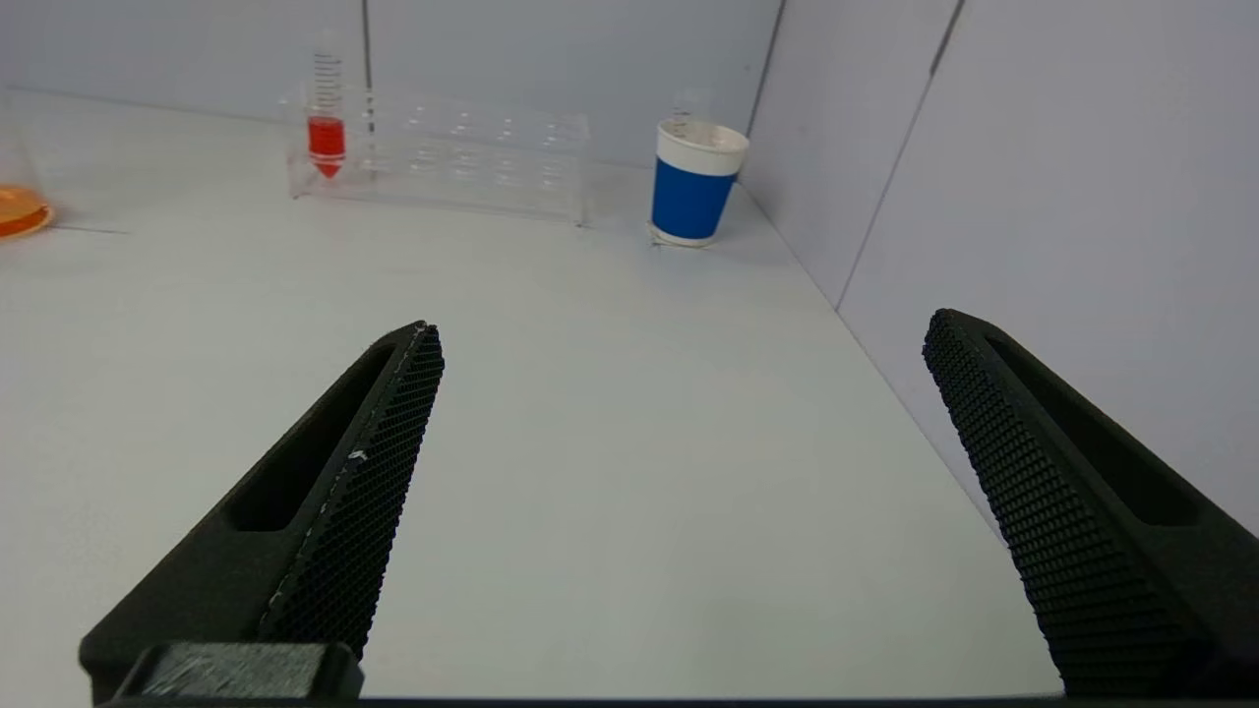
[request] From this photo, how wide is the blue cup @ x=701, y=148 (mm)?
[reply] 64mm
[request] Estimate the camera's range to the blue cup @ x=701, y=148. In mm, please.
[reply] 499mm
